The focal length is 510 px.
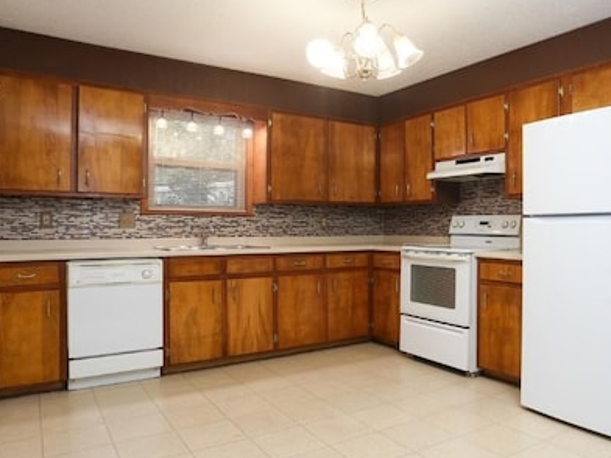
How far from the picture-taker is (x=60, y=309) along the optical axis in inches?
140

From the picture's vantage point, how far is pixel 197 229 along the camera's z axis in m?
4.52

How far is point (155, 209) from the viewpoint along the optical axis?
4.32 meters

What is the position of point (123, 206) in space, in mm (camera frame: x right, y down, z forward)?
(-1397, -178, 4223)

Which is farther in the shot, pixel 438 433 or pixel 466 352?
pixel 466 352

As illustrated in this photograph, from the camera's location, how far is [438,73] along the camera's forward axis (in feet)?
14.5

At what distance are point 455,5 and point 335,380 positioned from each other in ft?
8.48

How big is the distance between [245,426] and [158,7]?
254 centimetres

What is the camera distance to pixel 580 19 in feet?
10.3

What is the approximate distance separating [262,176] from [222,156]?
16.2 inches

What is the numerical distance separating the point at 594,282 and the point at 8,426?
10.5ft

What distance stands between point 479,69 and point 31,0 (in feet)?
10.3

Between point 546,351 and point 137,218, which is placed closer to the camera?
point 546,351

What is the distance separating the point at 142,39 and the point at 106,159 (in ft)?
2.98

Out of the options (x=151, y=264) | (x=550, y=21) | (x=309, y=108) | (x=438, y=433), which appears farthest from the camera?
(x=309, y=108)

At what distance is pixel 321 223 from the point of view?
5.13 metres

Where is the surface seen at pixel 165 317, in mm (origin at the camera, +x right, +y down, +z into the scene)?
(-981, 630, 3839)

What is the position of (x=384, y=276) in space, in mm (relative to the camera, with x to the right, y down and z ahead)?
(713, 425, 4548)

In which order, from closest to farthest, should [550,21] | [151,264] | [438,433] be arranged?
1. [438,433]
2. [550,21]
3. [151,264]

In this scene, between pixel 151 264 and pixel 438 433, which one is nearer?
pixel 438 433

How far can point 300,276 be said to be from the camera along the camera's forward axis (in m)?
4.34

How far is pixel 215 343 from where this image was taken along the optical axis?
4000 millimetres

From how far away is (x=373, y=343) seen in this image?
185 inches
